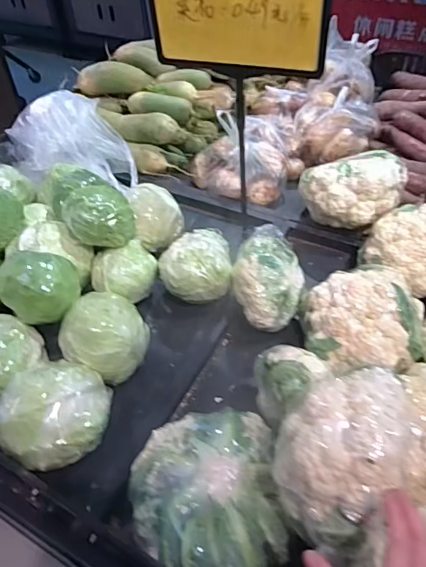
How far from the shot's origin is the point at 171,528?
1.769 feet

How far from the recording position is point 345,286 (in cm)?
77.6

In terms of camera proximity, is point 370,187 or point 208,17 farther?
point 370,187

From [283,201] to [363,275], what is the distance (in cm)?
41.9

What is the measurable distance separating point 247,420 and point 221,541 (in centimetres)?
16.2

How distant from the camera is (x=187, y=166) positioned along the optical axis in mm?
1261

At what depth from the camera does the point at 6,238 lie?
0.88m

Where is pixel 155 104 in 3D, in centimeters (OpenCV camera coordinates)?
(-15.9, -48.2, 120.8)

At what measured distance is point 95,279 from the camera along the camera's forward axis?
0.89 meters

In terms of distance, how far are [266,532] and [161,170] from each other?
0.92 metres

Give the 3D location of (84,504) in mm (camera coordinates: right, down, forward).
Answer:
(-192, 327, 661)

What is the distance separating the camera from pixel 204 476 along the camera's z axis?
1.852 ft

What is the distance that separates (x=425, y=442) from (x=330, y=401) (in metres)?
0.20

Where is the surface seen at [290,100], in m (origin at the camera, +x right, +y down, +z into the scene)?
(0.229, -0.549, 1.352)

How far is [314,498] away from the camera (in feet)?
1.53

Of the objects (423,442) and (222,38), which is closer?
(423,442)

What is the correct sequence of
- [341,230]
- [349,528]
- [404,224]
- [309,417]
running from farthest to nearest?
[341,230] → [404,224] → [309,417] → [349,528]

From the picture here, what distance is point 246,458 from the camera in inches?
23.33

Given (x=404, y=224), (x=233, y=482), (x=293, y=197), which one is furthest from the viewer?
(x=293, y=197)

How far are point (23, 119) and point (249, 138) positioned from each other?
57.6 centimetres

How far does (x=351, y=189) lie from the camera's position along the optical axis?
0.92 m

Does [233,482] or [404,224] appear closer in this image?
[233,482]

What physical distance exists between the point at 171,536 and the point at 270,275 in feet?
1.50
